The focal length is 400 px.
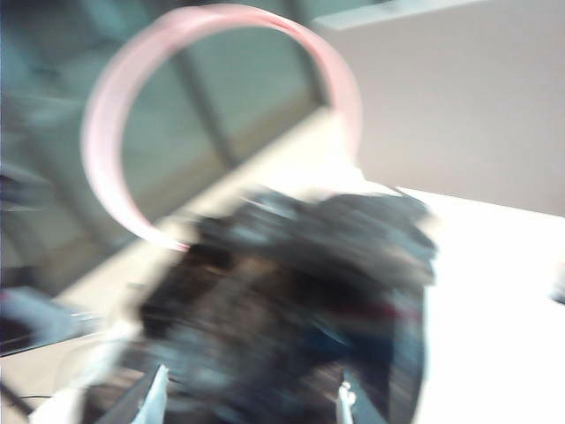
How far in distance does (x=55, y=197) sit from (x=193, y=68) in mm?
1223

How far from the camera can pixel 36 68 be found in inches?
91.46

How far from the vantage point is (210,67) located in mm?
2829

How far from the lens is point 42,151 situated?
236.9 cm

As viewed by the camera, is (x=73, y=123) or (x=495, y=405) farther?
(x=73, y=123)

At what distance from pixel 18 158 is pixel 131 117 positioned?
690mm

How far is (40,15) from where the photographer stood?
2.280 m

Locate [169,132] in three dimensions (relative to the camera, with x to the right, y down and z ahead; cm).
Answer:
(-82.1, -54.3, 280.9)

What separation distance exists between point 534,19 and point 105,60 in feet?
8.467

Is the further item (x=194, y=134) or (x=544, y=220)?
(x=194, y=134)

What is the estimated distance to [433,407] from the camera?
432 mm

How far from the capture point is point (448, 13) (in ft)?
1.668

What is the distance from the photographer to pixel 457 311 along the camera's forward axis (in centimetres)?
52.3

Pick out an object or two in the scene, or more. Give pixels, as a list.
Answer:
- pink hoop (100, 132)

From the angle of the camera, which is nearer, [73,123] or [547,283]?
[547,283]

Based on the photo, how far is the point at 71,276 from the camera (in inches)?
103.16

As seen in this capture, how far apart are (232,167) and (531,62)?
2771 millimetres

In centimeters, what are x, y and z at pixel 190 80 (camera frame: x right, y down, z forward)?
(-67.2, -89.7, 278.0)
